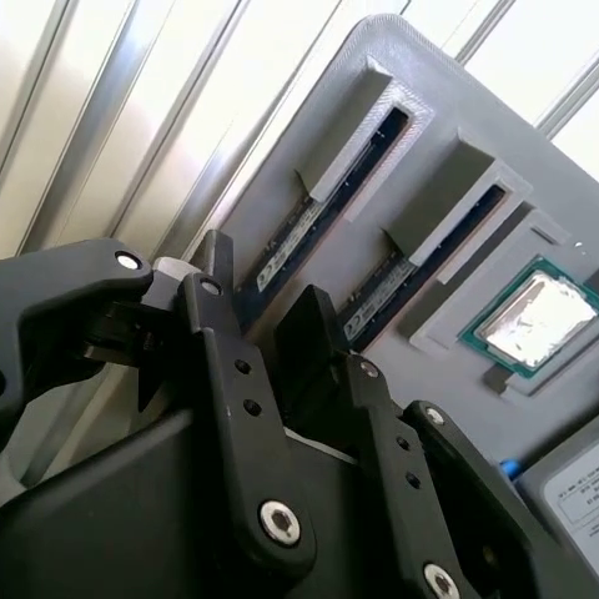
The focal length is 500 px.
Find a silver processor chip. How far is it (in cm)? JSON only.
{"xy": [547, 311], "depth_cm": 16.5}
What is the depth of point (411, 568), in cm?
6.4
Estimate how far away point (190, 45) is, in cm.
13.9
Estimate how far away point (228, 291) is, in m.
0.121
